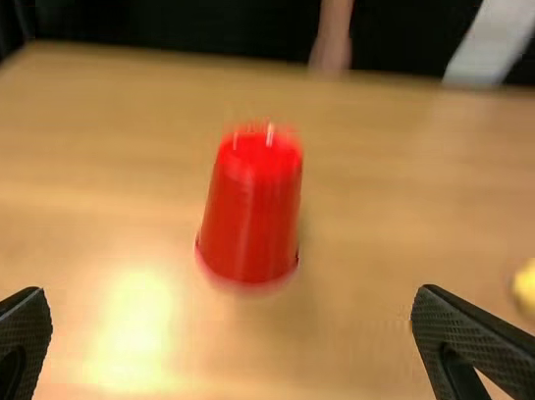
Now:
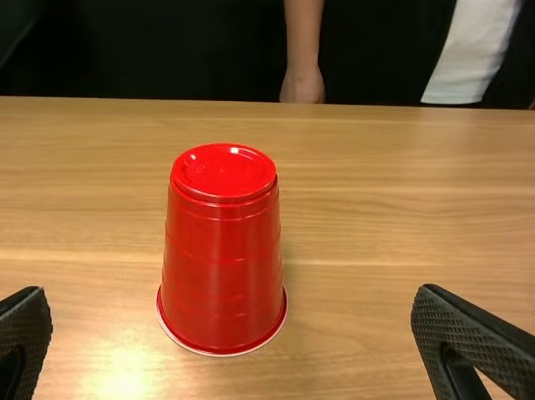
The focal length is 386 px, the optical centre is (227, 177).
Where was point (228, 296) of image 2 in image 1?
[254, 254]
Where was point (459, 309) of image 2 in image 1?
on the gripper
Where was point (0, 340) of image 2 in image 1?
on the gripper
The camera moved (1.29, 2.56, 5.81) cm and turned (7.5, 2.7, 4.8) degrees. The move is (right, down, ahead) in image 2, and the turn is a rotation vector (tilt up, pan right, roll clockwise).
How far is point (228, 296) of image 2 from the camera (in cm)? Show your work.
Match in image 1: (254, 254)
Lens distortion: small
With the camera's turn undone = (254, 254) rotated by (-7.5, -2.7, -4.8) degrees = (245, 306)
Disparity in x = 245 - 228 = 17 px
Pixels from centre = 245 - 227 = 18 px
Depth = (focal length * move right - pixels from centre * move ahead) / disparity = (386 * 1.29 - 18 * 5.81) / 17 = (497.94 - 104.58) / 17 = 393.36 / 17 = 23.1 cm
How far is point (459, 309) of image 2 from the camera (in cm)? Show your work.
Match in image 1: it moves with the camera, so can't triangulate
Estimated depth ≈ 7.0 cm
